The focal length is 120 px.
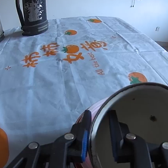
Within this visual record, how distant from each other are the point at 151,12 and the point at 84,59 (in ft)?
7.363

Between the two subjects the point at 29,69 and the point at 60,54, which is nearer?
the point at 29,69

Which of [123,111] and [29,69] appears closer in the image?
[123,111]

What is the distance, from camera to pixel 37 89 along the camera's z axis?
0.251 meters

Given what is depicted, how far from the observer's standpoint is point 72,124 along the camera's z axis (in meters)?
0.198

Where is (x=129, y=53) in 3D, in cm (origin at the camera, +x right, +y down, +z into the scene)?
(15.0, -10.3, 36.6)

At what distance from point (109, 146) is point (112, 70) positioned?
22.0 cm

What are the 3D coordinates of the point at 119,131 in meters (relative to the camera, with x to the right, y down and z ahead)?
(0.026, 0.036, 0.081)

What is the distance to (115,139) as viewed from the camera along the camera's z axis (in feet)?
0.246

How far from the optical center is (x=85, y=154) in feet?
0.230

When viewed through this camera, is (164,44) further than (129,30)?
Yes

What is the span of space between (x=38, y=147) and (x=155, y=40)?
282.4 centimetres

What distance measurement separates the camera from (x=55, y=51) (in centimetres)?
36.0

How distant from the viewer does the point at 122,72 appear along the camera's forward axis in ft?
0.970

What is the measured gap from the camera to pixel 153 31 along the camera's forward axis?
199.2 centimetres

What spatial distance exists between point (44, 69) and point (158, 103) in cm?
27.3

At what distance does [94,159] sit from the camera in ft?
0.245

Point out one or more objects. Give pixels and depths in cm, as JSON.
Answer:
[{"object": "enamel bowl", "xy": [144, 122], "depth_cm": 12.4}]
